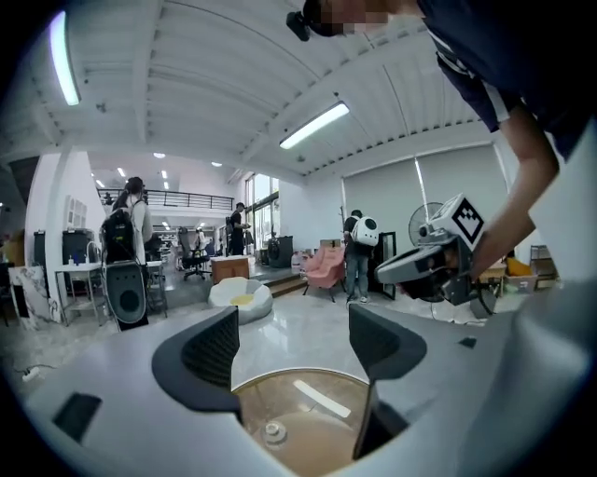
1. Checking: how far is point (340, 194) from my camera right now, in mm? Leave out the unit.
3401
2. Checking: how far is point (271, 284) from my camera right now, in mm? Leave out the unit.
2831
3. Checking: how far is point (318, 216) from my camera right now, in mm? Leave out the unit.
3874
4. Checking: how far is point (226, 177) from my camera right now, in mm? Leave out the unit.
6081
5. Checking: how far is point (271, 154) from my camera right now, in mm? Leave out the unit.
2838
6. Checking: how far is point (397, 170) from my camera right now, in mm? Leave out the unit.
2561
